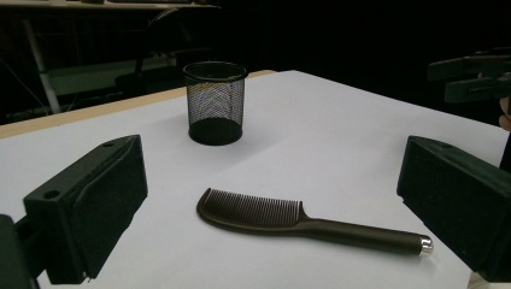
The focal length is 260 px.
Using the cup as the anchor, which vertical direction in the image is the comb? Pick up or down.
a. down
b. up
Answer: a. down
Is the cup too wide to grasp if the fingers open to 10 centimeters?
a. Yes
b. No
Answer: b. No
